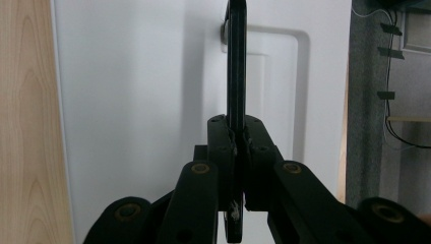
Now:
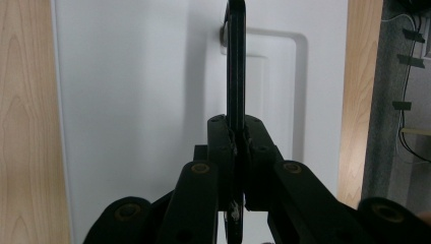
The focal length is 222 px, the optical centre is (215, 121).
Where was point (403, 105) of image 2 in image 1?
[387, 94]
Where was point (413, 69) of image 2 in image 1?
[393, 60]
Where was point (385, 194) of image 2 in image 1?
[378, 182]
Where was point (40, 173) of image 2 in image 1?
[52, 140]
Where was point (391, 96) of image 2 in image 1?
[376, 86]
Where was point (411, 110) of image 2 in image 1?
[395, 99]
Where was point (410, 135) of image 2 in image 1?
[396, 123]
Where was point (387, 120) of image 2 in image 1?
[374, 109]
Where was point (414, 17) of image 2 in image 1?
[390, 12]
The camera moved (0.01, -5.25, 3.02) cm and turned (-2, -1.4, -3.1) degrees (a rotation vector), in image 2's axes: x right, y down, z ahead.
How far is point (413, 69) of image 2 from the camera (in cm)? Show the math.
Same point in image 1: (393, 60)
Lens distortion: small
Without the rotation = (393, 60) rotated by (2, 1.4, 3.1) degrees = (407, 60)
Shift in y = 60 - 69 = -9 px, too small to triangulate
Depth: about 117.6 cm
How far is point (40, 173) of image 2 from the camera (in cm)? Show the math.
Same point in image 1: (52, 140)
Lens distortion: small
Without the rotation = (52, 140) rotated by (2, 1.4, 3.1) degrees = (60, 123)
Shift in y = 123 - 173 = -50 px
Pixels from centre = 123 - 121 = 2 px
Depth = (focal length * move down - pixels from centre * move ahead) / shift = (222 * (-5.25) - 2 * 3.02) / (-50) = (-1165.5 - 6.04) / (-50) = -1171.54 / (-50) = 23.4 cm
